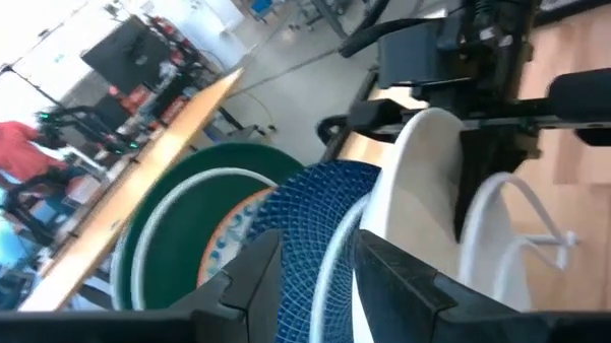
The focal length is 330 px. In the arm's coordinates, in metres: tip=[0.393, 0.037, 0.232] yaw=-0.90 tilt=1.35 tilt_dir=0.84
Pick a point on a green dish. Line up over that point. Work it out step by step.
Green dish: at (189, 222)
Going straight down, the gripper lands: below the image
Error right in the image ≈ -0.145 m
Error up in the image ≈ 0.136 m
Image right, in the arm's axes = (cos(yaw), sin(yaw)) = (cos(-0.90), sin(-0.90)) = (0.622, -0.783)
Image up, in the arm's axes = (-sin(yaw), cos(yaw)) = (0.783, 0.622)
Move = error right × image right + error up × image up = -0.145 × (0.622, -0.783) + 0.136 × (0.783, 0.622) = (0.016, 0.198) m
Target = tip + move = (0.393, 0.037) + (0.016, 0.198) = (0.409, 0.235) m
Distance to move = √(0.016² + 0.198²) = 0.199 m
Lined up before moving (within 0.02 m)? 0.199 ≥ 0.02, so no
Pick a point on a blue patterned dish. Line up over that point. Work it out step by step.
Blue patterned dish: at (304, 208)
Going straight down, the gripper lands: below the image
Error right in the image ≈ -0.050 m
Error up in the image ≈ 0.123 m
Image right, in the arm's axes = (cos(yaw), sin(yaw)) = (cos(-0.90), sin(-0.90)) = (0.622, -0.783)
Image up, in the arm's axes = (-sin(yaw), cos(yaw)) = (0.783, 0.622)
Move = error right × image right + error up × image up = -0.050 × (0.622, -0.783) + 0.123 × (0.783, 0.622) = (0.065, 0.116) m
Target = tip + move = (0.393, 0.037) + (0.065, 0.116) = (0.458, 0.153) m
Distance to move = √(0.065² + 0.116²) = 0.133 m
Lined up before moving (within 0.02 m)? 0.133 ≥ 0.02, so no
